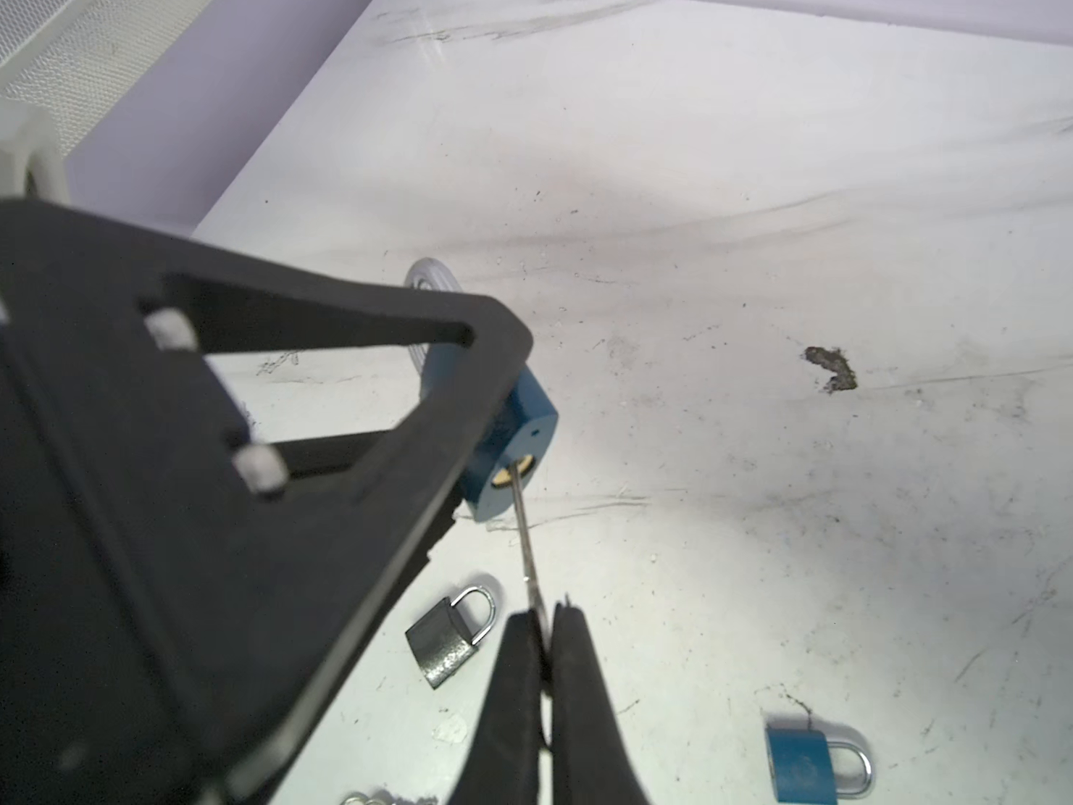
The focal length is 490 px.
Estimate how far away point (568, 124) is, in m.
0.402
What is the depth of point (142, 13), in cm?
29.5
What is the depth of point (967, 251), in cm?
29.4
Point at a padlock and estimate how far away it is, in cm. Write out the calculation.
Pixel: (444, 643)
Edge pixels: (432, 608), (472, 653)
Size in the image = √((472 - 432)² + (653 - 608)²) = 60 px
True size ≈ 3.1 cm
Distance = focal length · true size / size in the image = 490 · 3.1 / 60 = 25.3 cm
